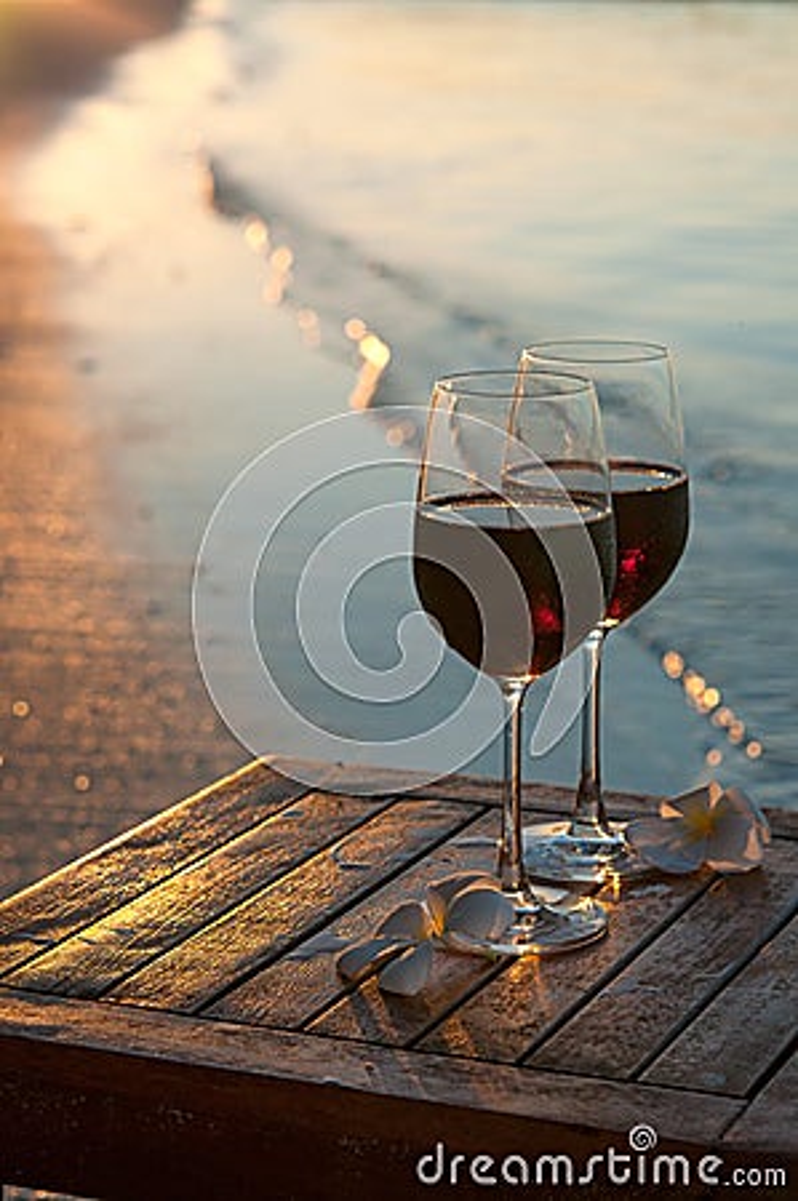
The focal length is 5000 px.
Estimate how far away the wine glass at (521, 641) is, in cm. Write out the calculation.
Edge pixels: (510, 371), (510, 954)
Real span ≈ 21.9 cm
Span in the image = 954 - 371 = 583 px
Distance from the camera = focal length * real span / span in the image = 5000 * 21.9 / 583 = 187.8 cm
